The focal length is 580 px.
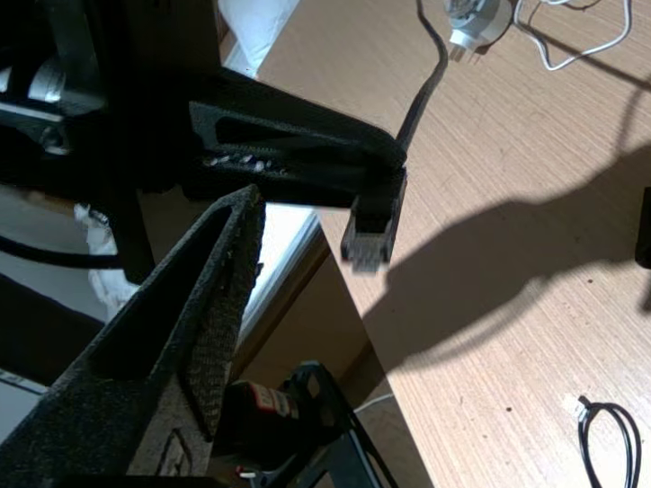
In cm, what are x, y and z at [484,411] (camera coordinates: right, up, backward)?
(12.6, -13.3, -45.4)

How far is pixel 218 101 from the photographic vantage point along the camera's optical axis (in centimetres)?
19.1

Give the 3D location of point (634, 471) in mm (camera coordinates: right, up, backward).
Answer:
(192, -143, -341)

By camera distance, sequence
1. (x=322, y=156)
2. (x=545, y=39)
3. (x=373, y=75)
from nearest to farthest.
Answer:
(x=322, y=156), (x=545, y=39), (x=373, y=75)

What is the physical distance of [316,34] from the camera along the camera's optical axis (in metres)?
0.986

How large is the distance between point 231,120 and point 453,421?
37.0cm

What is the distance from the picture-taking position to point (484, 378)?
0.464 metres

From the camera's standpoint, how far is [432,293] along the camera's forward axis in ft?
1.803

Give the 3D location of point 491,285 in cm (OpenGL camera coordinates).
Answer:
(14.3, -3.6, -49.0)

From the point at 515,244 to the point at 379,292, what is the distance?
0.180 metres

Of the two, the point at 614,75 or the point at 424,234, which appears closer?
the point at 614,75

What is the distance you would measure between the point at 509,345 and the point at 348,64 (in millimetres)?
542

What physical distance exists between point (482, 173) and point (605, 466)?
0.930ft

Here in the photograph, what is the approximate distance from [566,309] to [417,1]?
0.495 metres

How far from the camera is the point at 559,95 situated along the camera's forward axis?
488 millimetres

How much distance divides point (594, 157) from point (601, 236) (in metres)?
0.070

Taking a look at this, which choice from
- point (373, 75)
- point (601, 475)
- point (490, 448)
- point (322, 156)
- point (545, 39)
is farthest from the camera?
point (373, 75)

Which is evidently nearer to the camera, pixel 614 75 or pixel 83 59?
pixel 83 59

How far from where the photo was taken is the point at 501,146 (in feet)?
1.746

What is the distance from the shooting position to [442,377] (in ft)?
1.653

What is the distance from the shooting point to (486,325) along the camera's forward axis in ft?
1.576

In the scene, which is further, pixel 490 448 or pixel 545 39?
pixel 545 39

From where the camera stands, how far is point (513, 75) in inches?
21.55
